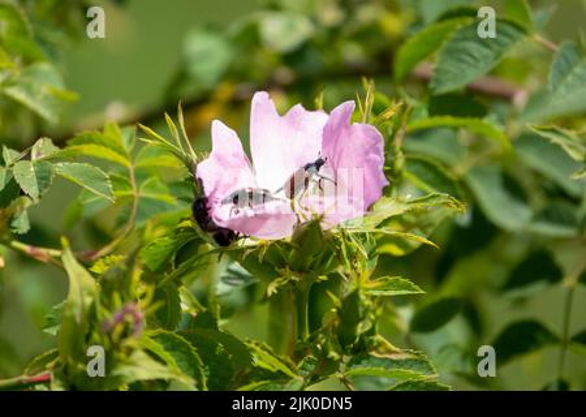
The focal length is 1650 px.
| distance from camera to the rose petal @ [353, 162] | 38.5 cm |
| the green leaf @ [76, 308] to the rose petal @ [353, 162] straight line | 7.4 cm |
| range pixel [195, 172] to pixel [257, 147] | 2.8 cm |
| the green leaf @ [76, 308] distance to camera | 36.2 cm |
